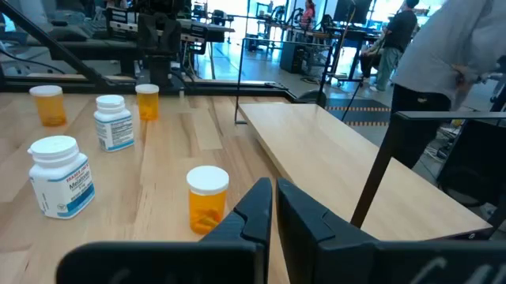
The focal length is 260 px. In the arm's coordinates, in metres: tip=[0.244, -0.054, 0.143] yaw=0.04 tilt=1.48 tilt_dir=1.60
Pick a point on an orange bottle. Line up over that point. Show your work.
Orange bottle: pixel (207, 198)
Spot straight below the gripper: below the image
Error right in the image ≈ -0.045 m
Error up in the image ≈ 0.122 m
Image right, in the arm's axes = (cos(yaw), sin(yaw)) = (cos(0.04), sin(0.04)) = (0.999, 0.040)
Image up, in the arm's axes = (-sin(yaw), cos(yaw)) = (-0.040, 0.999)
Move = error right × image right + error up × image up = -0.045 × (0.999, 0.040) + 0.122 × (-0.040, 0.999) = (-0.050, 0.120) m
Goal = tip + move = (0.244, -0.054) + (-0.050, 0.120) = (0.194, 0.066) m
Length of the move = √((-0.050)² + 0.120²) = 0.130 m
Lined up before the move (within 0.02 m)? 0.130 ≥ 0.02, so no
